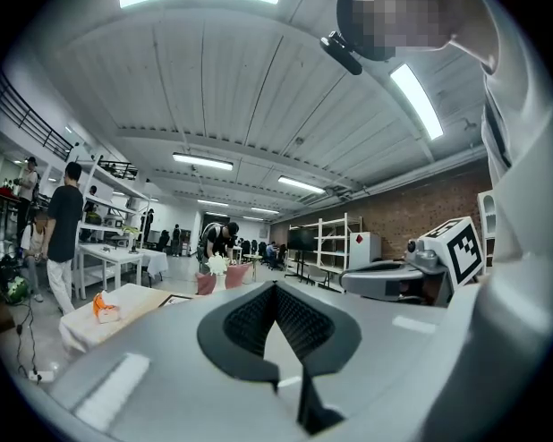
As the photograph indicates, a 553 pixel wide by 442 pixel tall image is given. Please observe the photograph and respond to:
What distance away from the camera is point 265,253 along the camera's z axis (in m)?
5.404

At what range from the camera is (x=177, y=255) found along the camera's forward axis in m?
5.136

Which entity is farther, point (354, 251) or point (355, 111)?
point (354, 251)

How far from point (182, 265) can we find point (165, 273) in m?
1.168

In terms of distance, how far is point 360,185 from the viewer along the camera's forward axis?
3.482m

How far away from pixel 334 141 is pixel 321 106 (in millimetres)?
795

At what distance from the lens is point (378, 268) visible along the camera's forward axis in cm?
17.7

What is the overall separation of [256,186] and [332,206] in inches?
107.35

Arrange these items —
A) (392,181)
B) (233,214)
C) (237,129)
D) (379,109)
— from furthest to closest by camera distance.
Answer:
(233,214) > (392,181) > (237,129) > (379,109)

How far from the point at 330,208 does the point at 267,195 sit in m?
2.271

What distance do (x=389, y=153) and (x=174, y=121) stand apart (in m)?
4.057

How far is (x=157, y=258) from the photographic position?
2.147 meters

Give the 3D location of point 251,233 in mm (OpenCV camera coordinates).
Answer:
(-1054, 561, 5707)

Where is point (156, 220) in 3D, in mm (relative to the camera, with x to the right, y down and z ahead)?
(-5145, 30, 4627)

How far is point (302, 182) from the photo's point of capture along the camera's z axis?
2994mm

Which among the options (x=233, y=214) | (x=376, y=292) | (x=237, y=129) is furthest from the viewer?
(x=233, y=214)

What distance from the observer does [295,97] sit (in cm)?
135.4

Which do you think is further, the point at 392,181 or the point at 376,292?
the point at 392,181

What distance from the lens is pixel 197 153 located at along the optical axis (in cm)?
250.2

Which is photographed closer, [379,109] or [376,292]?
[376,292]

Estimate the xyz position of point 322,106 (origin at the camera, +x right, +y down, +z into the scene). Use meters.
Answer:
(0.639, -1.564, 1.442)

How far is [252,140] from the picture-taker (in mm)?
2234

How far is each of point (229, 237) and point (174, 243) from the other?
4872 mm
